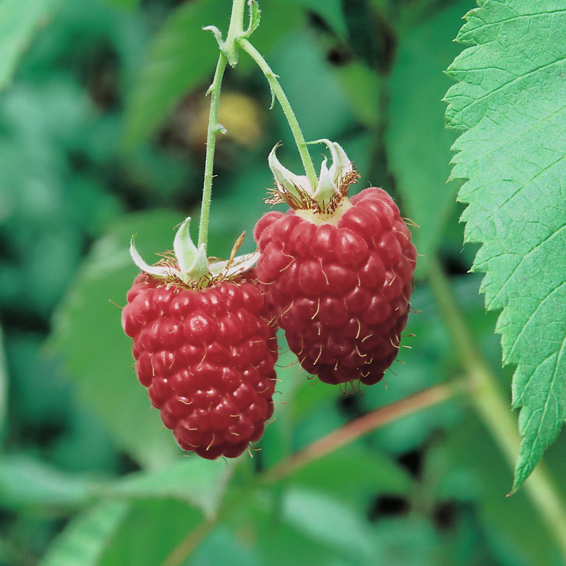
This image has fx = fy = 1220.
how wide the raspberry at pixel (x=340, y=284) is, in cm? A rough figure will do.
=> 2 centimeters.
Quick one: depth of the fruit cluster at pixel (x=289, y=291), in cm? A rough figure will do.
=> 15 centimeters.
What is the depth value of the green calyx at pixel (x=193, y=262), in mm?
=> 156 millimeters.
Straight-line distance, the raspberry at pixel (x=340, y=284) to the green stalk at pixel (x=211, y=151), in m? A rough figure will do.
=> 0.02 meters.
